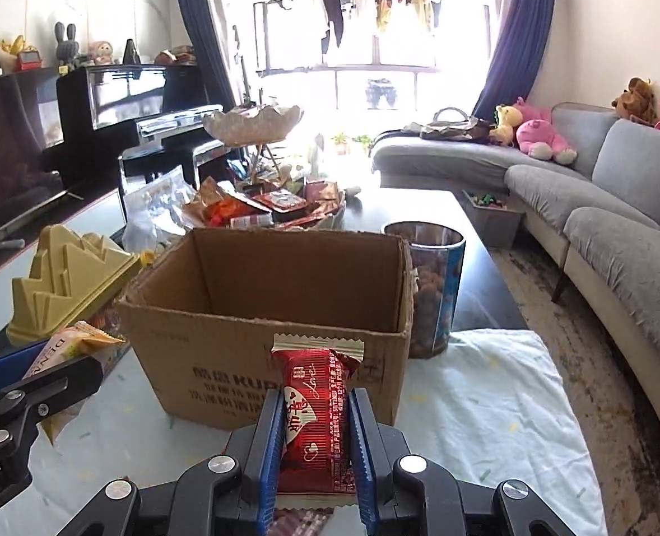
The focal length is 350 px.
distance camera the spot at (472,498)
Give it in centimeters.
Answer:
It's about 6.2 centimeters away.
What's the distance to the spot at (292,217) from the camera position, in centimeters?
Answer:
Maybe 56.0 centimeters.
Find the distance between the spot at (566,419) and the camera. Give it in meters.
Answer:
The camera is 0.287 meters from the spot at (566,419).
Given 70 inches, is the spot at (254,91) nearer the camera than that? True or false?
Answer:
False
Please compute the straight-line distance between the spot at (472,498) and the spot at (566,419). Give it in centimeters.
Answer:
Roughly 33.8 centimeters.
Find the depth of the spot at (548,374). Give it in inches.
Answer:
It's 13.5 inches away.
